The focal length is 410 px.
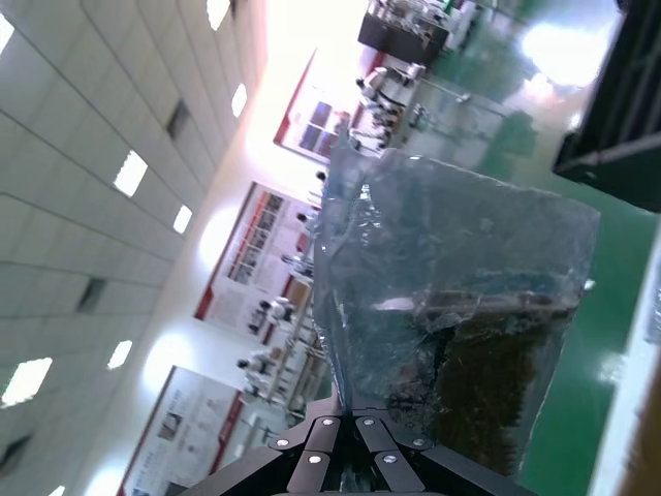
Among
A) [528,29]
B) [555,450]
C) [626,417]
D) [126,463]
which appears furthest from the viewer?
[126,463]

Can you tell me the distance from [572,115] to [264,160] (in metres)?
6.650

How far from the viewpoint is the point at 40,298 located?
4.560 m

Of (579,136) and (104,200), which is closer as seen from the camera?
(579,136)

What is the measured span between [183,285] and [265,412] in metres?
2.935

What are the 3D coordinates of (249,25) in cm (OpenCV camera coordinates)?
(-140.8, -396.7, 721.9)

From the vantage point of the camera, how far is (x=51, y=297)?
186.53 inches

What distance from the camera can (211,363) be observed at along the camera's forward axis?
7800 millimetres

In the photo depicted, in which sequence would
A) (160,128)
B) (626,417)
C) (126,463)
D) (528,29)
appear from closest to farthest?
(626,417)
(528,29)
(160,128)
(126,463)

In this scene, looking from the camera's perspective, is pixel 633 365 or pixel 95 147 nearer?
pixel 633 365

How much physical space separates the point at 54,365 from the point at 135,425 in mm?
2910

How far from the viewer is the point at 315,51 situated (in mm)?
8658

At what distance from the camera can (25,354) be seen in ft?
15.339

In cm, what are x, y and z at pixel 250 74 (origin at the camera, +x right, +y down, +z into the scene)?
(-156.1, -345.6, 813.8)

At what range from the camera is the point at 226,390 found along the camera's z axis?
7637 mm

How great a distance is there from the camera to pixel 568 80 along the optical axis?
2.546 metres

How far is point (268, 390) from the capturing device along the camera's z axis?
6883 millimetres

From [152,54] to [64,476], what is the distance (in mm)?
7101

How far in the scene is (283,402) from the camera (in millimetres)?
6938

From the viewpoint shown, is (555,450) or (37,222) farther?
(37,222)

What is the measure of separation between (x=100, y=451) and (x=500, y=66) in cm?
894.3

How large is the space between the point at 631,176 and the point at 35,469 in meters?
7.923

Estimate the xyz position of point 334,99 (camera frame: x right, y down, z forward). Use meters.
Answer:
(0.131, -3.052, 8.425)
